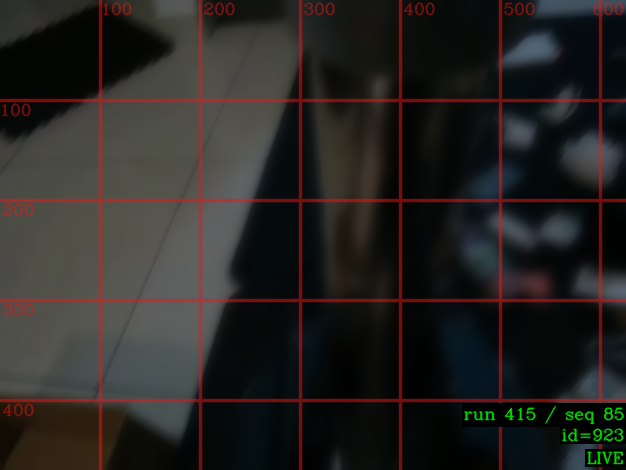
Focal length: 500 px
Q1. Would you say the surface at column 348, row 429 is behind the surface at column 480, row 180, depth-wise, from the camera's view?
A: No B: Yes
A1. A

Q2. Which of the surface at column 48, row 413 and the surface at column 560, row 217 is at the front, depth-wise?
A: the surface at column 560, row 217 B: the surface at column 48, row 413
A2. B

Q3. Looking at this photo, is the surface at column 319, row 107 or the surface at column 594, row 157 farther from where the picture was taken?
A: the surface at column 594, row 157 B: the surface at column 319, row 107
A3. A

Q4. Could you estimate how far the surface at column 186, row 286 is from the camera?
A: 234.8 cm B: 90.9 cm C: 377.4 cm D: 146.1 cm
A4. B

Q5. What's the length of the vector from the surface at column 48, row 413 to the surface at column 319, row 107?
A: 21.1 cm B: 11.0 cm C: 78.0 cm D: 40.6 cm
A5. C

